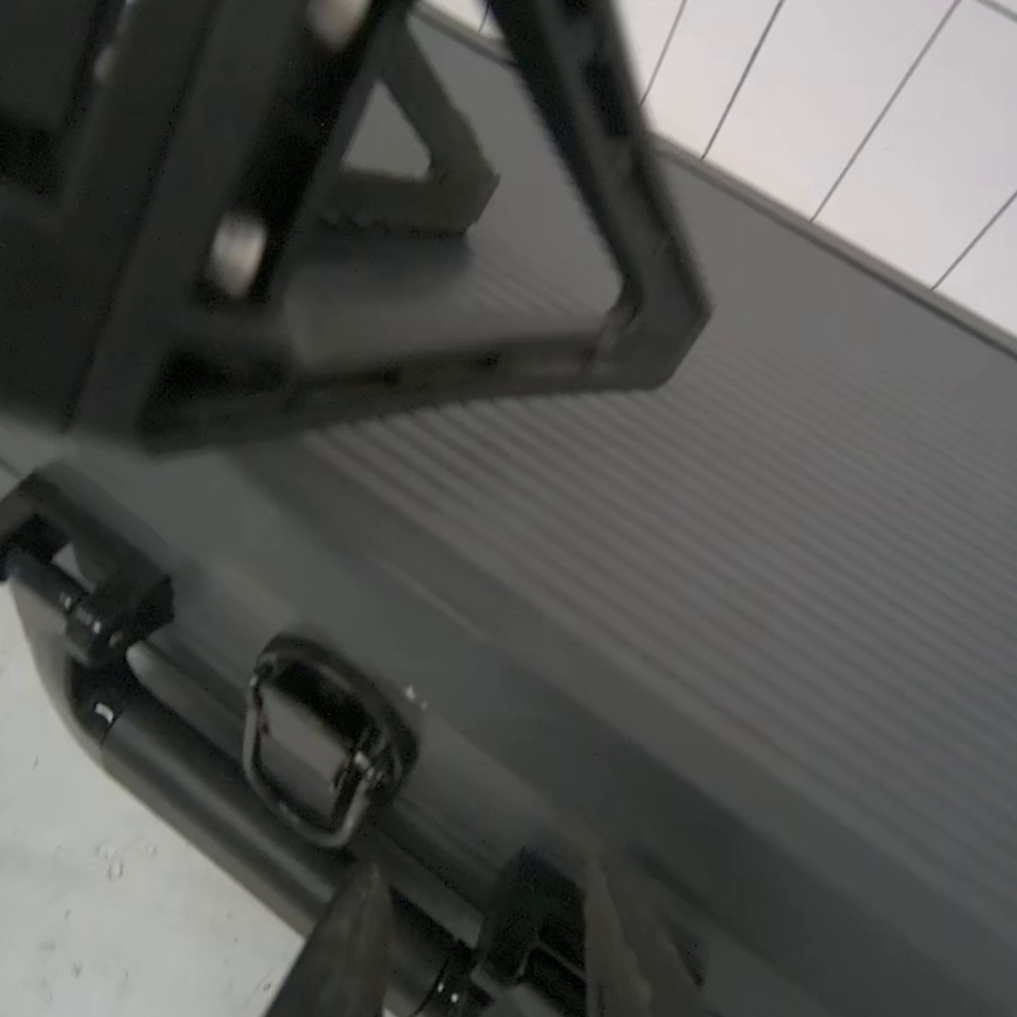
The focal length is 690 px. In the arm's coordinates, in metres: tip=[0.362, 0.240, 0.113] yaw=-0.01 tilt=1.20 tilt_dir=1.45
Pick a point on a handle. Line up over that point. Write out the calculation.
Handle: at (184, 786)
Going straight down, the gripper lands at: (403, 1008)
Error right in the image ≈ -0.055 m
Error up in the image ≈ 0.030 m
Image right, in the arm's axes = (cos(yaw), sin(yaw)) = (cos(-0.01), sin(-0.01)) = (1.000, -0.010)
Image up, in the arm's axes = (-sin(yaw), cos(yaw)) = (0.010, 1.000)
Move = error right × image right + error up × image up = -0.055 × (1.000, -0.010) + 0.030 × (0.010, 1.000) = (-0.055, 0.031) m
Goal = tip + move = (0.362, 0.240) + (-0.055, 0.031) = (0.307, 0.271) m
Distance to move = √((-0.055)² + 0.031²) = 0.063 m
Lined up before the move (within 0.02 m)? 0.063 ≥ 0.02, so no
